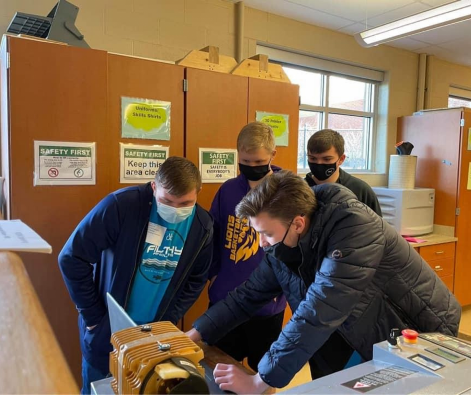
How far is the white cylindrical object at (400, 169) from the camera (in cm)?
384.4
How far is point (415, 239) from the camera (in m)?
3.686
